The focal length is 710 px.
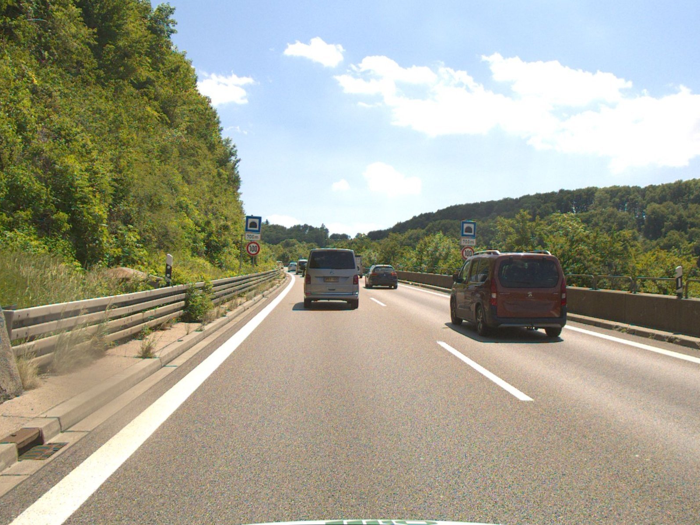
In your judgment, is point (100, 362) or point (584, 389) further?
point (100, 362)

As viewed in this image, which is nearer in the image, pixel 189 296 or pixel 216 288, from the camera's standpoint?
pixel 189 296

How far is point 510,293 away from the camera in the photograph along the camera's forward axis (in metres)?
14.4

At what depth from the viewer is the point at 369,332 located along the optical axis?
15.4m

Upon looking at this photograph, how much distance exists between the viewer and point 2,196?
13.3 metres

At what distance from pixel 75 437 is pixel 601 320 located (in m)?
15.1

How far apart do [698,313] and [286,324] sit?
914 centimetres

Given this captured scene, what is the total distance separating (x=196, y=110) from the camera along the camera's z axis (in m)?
54.8

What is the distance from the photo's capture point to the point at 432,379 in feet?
30.6

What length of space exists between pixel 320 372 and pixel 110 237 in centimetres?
1398

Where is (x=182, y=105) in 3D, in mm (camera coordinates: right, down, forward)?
(-10639, -9523, 44760)

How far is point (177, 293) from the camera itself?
606 inches

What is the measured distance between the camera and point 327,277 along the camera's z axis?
74.1ft

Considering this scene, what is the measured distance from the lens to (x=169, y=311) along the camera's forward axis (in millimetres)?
14584

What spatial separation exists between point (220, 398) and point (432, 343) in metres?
6.49

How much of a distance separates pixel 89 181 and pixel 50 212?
3.61 meters

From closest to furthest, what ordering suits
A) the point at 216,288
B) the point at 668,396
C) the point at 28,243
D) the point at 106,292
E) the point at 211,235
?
1. the point at 668,396
2. the point at 106,292
3. the point at 28,243
4. the point at 216,288
5. the point at 211,235

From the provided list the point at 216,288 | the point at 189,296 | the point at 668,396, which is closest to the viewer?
the point at 668,396

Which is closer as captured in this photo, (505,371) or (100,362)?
(100,362)

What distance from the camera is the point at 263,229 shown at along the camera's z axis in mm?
37933

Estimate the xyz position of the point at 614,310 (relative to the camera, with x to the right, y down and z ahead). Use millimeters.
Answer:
(7057, 1222, 18895)

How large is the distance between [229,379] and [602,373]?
528cm

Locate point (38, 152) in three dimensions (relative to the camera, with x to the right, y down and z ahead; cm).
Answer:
(-737, -248, 1665)
